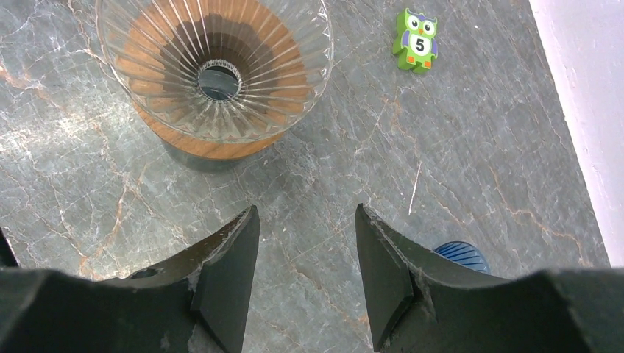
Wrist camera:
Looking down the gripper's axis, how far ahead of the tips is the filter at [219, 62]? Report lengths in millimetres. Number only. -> 95
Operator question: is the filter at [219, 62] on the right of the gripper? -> no
